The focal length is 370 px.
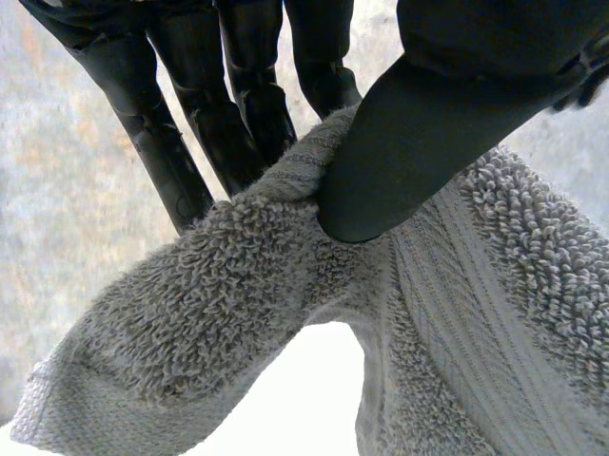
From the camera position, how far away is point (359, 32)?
0.73m

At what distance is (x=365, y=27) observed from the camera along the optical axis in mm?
736

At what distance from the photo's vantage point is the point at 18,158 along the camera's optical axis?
0.60 m

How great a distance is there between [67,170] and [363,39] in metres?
0.60

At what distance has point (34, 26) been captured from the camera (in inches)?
23.52

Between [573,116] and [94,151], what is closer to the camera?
[94,151]

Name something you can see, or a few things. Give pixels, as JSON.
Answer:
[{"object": "towel", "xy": [239, 314]}]

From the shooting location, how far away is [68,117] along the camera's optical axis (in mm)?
619

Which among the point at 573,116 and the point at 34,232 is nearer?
the point at 34,232

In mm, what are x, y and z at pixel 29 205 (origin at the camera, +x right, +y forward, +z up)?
(-454, 608, 42)

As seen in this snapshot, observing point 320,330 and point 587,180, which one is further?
point 587,180

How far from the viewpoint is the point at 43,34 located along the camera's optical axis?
0.60 meters

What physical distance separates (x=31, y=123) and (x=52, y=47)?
0.13 meters

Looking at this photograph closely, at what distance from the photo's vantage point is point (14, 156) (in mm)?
599

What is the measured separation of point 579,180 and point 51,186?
1.20 meters

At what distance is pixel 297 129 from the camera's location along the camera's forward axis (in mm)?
739

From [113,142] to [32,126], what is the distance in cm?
12.1

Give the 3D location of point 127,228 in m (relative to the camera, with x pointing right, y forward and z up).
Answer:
(-0.313, 0.654, 0.005)
